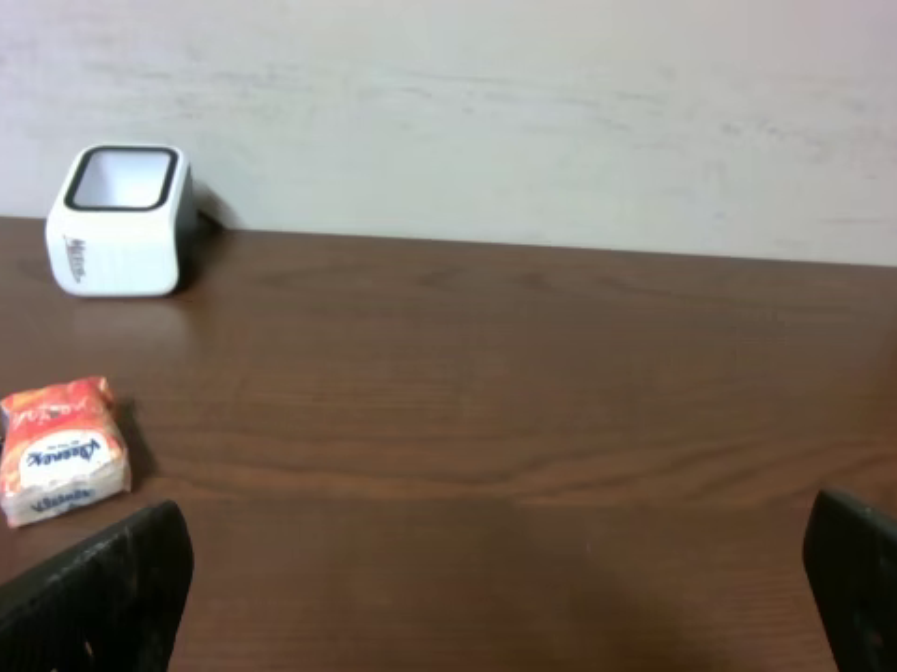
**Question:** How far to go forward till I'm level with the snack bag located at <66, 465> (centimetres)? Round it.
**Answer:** 16 cm forward.

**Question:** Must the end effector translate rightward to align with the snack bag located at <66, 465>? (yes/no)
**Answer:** no

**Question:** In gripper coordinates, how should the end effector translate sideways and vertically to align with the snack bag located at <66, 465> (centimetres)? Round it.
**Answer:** 20 cm left / 10 cm down.

